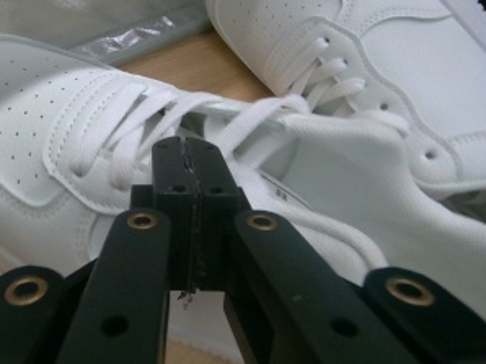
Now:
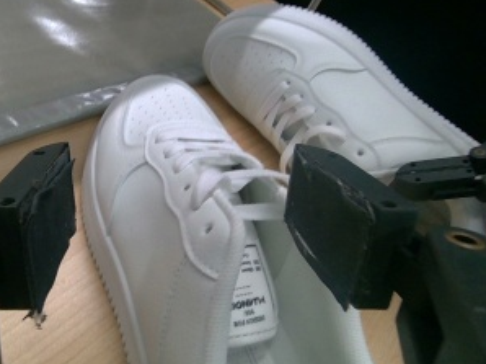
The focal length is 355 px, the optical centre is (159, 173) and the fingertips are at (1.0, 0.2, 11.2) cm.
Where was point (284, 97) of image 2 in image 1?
[319, 61]
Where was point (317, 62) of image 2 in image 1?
[374, 7]
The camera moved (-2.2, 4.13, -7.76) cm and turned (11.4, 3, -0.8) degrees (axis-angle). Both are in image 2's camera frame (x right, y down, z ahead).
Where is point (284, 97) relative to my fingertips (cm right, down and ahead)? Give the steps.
Same point in image 1: (319, 61)
Lens distortion: small
Without the rotation = (319, 61) rotated by (-11.4, -3, 0.8) degrees = (292, 138)
Disparity in y = 138 - 97 = 41 px
Pixels from centre = 138 - 173 = -35 px
Depth = (focal length × move down - pixels from centre × move ahead) / disparity = (355 × 4.13 - (-35) × (-7.76)) / 41 = (1466.15 - 271.6) / 41 = 1194.55 / 41 = 29.1 cm
Right of the camera = (x - centre x) × depth / focal length = (284 - 159) × 29.1 / 355 = 10.2 cm
Down from the camera = (y - centre y) × depth / focal length = (97 - 173) × 29.1 / 355 = -6.2 cm
Offset = (right, down, depth) - fingertips = (10.2, -6.2, 29.1) - (1.0, 0.2, 11.2) = (9.2, -6.4, 17.9) cm
Would the fingertips close on that exact spot? no
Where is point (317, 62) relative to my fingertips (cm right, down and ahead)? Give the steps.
Same point in image 1: (374, 7)
Lens distortion: small
Without the rotation = (374, 7) rotated by (-11.4, -3, 0.8) degrees = (338, 93)
Disparity in y = 93 - 62 = 31 px
Pixels from centre = 93 - 173 = -80 px
Depth = (focal length × move down - pixels from centre × move ahead) / disparity = (355 × 4.13 - (-80) × (-7.76)) / 31 = (1466.15 - 620.8) / 31 = 845.35 / 31 = 27.3 cm
Right of the camera = (x - centre x) × depth / focal length = (317 - 159) × 27.3 / 355 = 12.2 cm
Down from the camera = (y - centre y) × depth / focal length = (62 - 173) × 27.3 / 355 = -8.5 cm
Offset = (right, down, depth) - fingertips = (12.2, -8.5, 27.3) - (1.0, 0.2, 11.2) = (11.2, -8.7, 16.1) cm
Would the fingertips close on that exact spot? no
